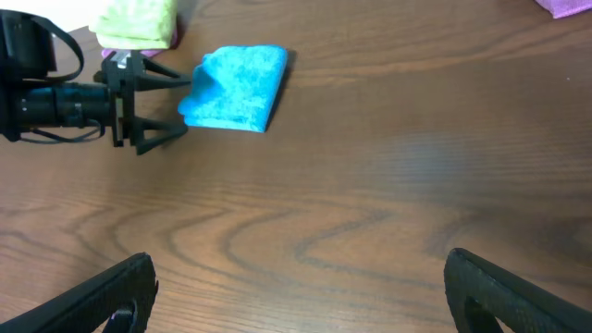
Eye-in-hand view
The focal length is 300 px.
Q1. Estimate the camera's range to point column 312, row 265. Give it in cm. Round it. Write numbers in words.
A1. Thirty-one centimetres.

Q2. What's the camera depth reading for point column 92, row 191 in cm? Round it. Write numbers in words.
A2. Fifty centimetres.

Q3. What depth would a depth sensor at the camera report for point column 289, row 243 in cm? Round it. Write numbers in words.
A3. Thirty-three centimetres.

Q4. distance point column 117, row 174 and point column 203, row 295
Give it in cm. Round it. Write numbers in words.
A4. Twenty-eight centimetres.

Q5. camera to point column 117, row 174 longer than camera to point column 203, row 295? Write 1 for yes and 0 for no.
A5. 1

